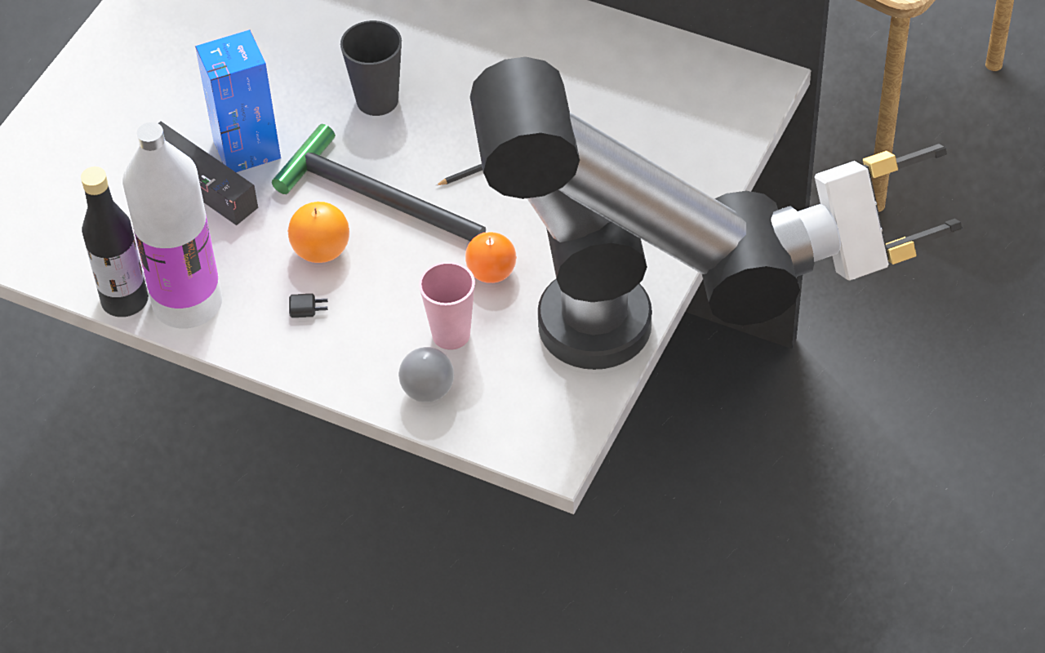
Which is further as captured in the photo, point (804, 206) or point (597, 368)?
point (804, 206)

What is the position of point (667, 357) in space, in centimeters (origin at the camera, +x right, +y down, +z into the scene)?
(22.2, 4.7, 371.2)

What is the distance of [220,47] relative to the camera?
9.993ft

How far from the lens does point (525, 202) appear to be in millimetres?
3108

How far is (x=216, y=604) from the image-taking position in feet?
11.359

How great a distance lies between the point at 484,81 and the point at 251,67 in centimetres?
45.9

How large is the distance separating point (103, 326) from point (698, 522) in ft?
3.193

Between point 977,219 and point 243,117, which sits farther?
point 977,219

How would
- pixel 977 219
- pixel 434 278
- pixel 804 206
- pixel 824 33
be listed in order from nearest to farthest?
pixel 434 278 → pixel 824 33 → pixel 804 206 → pixel 977 219

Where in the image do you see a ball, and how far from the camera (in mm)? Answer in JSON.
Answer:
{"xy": [426, 375], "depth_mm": 2868}

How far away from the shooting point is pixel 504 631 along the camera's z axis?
3421mm

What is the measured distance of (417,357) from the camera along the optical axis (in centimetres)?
287.7

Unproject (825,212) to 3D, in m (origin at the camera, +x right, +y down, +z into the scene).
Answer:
(0.353, -0.133, 2.817)

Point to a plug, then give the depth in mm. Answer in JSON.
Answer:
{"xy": [304, 305], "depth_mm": 2993}

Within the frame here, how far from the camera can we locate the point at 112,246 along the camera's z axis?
2.906 meters

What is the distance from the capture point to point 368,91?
316.5cm

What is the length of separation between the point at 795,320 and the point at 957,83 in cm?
63.2

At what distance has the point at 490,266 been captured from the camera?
9.797ft

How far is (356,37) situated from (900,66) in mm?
902
